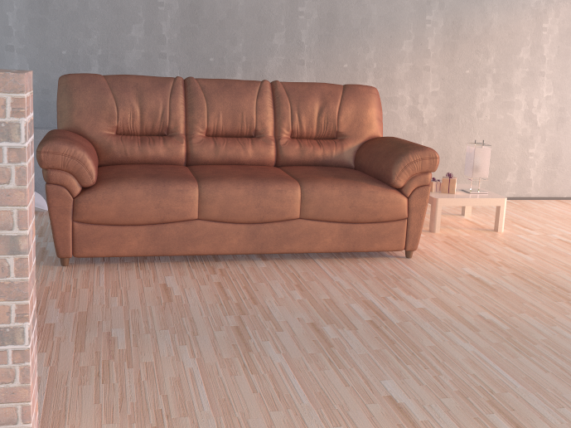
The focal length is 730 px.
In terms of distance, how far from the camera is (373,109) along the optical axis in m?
4.80

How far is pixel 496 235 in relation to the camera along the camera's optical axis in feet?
16.2

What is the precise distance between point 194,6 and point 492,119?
2.63 metres

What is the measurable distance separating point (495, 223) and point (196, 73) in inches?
95.5

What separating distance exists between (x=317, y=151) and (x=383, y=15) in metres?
1.69

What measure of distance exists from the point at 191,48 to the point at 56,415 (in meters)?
3.61

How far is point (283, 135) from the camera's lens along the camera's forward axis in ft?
15.2

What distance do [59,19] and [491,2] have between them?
132 inches

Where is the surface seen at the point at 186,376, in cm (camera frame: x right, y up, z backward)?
(-35, -57, -261)

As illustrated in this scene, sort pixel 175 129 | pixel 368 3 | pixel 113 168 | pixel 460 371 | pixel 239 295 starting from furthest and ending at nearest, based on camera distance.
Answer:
pixel 368 3 > pixel 175 129 > pixel 113 168 > pixel 239 295 > pixel 460 371

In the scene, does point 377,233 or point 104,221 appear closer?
point 104,221

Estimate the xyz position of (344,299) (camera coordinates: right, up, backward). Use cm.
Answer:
(28, -41, -351)

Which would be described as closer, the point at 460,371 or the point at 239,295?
the point at 460,371

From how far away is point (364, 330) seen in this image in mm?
3130

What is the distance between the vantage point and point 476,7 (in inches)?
231

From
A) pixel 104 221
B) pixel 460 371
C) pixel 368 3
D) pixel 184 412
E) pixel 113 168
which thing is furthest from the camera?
pixel 368 3

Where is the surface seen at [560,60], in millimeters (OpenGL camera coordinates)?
(2327, 1293, -6147)

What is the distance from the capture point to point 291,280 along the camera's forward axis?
12.4ft

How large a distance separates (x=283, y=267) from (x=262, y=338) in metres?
1.03

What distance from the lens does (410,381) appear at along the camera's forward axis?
2662 millimetres

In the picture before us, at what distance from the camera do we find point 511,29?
5.98 metres

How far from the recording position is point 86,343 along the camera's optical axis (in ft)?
9.39

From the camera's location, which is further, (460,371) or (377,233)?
(377,233)
